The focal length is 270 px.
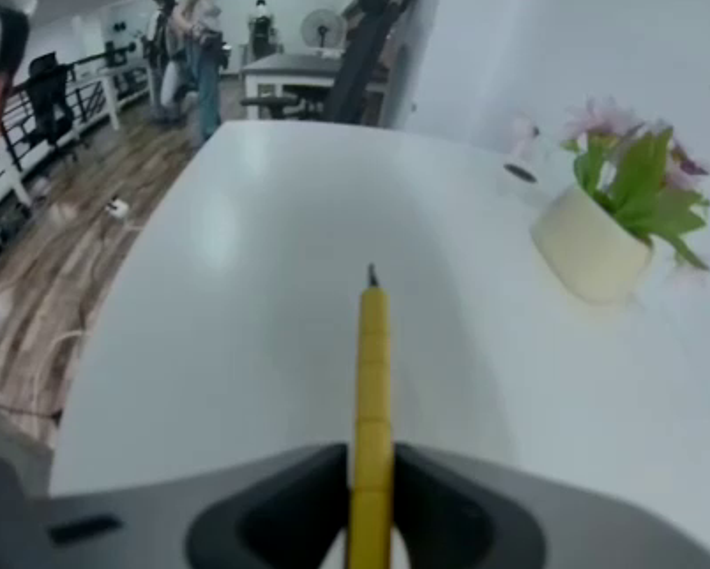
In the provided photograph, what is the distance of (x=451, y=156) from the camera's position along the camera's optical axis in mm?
401

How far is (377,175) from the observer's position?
30.3 cm

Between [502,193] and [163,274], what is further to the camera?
[502,193]

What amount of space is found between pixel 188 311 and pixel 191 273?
0.034 metres

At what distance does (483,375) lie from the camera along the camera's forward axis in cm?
14.8

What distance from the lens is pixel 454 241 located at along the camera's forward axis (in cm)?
23.8

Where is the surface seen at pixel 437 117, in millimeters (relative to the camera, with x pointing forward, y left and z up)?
(672, -223, 473)

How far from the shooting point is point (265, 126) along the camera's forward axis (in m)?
0.382

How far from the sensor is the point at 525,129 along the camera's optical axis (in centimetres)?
22.2

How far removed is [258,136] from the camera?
1.140 ft

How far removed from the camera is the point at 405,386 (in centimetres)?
13.7

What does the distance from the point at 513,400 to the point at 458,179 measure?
0.300m

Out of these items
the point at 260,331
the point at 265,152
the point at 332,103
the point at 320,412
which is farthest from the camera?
the point at 332,103

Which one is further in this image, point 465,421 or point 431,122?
point 431,122

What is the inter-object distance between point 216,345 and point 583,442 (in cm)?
24.0

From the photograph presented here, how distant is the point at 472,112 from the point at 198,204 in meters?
0.763

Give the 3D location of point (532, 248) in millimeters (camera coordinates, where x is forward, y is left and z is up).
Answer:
(256, -192, 44)

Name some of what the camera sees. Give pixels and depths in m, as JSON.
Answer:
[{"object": "small potted plant", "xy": [597, 242], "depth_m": 0.187}, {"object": "table", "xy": [239, 280], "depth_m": 0.172}, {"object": "knife", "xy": [371, 366], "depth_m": 0.106}]
